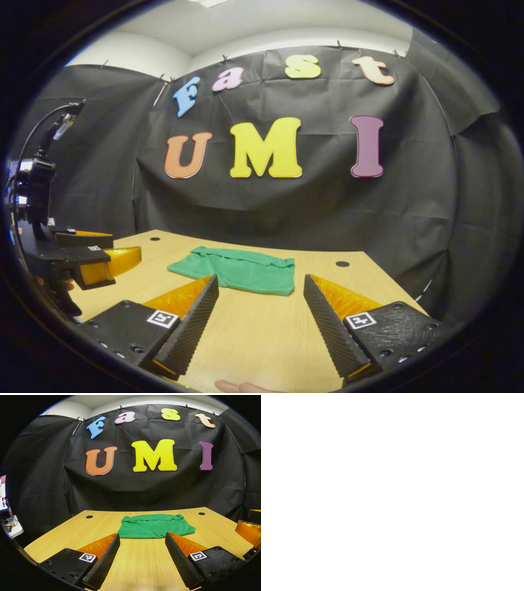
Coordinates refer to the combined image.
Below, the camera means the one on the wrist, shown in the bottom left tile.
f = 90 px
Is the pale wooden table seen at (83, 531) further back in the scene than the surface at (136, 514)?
Nope
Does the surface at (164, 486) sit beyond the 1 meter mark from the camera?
Nope
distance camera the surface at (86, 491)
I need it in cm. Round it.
Roughly 73 centimeters.
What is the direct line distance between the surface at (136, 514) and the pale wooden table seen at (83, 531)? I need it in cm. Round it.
Just about 40 centimeters.
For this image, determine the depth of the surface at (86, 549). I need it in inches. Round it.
The depth is 3 inches.
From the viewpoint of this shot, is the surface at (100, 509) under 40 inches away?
Yep
